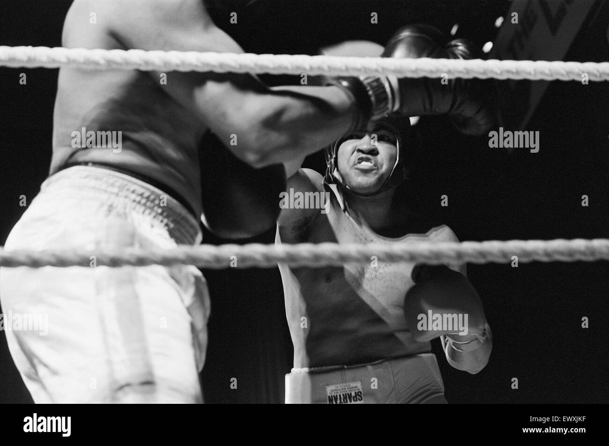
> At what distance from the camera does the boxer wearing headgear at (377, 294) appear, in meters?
2.28 m
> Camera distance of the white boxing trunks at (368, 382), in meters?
2.23 m
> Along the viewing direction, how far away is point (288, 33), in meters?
2.28 m
